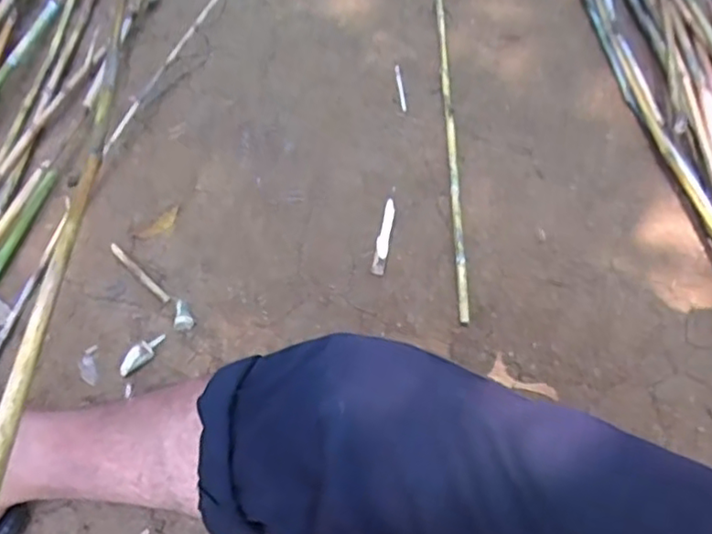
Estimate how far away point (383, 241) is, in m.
0.897
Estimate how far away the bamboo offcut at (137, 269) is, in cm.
84.9
